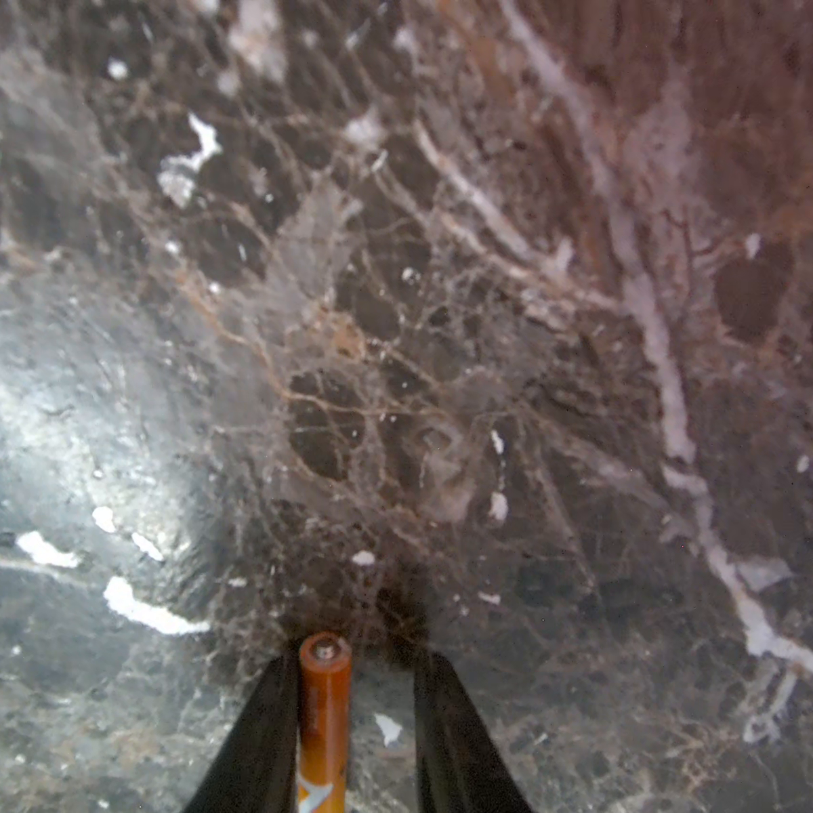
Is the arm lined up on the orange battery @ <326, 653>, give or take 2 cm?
yes
